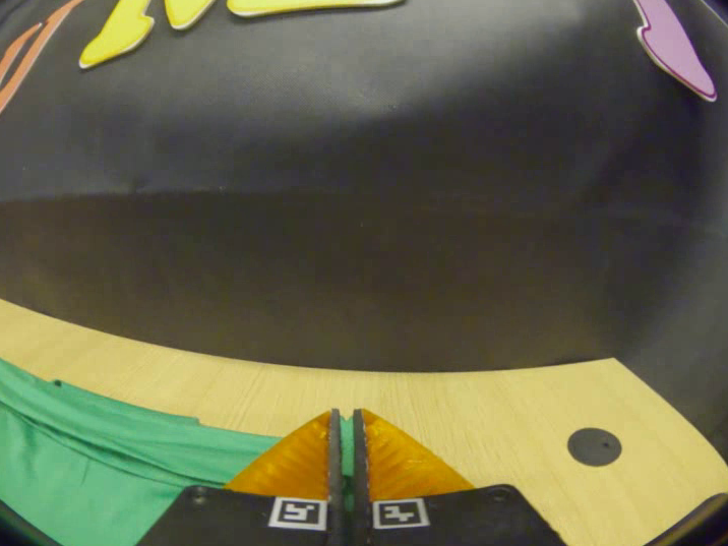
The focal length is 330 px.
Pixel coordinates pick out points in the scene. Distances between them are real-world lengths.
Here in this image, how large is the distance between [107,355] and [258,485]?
11.59 inches

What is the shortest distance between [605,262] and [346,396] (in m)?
0.26

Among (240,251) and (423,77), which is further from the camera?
(240,251)

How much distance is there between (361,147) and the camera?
0.19m

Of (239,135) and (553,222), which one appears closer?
(239,135)

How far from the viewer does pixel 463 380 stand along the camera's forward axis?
28.5 centimetres

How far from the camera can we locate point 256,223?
0.21 metres

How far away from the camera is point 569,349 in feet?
0.92

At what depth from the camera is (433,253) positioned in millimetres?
226

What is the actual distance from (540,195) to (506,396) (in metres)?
0.20

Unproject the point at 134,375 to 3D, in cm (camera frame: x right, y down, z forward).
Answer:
(-21.3, 11.1, 23.4)

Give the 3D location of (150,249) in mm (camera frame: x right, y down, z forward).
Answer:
(-174, -21, 224)

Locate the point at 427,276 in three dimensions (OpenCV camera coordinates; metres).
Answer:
(0.047, 0.003, 0.236)

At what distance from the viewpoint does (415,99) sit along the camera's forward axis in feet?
0.58

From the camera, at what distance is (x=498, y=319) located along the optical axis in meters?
0.26

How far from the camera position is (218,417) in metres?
0.21

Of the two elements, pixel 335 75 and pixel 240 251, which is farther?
pixel 240 251

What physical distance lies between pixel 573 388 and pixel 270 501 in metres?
0.31

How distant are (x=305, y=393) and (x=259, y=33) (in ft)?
1.08

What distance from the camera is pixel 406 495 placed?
0.07 meters

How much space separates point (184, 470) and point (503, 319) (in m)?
0.27
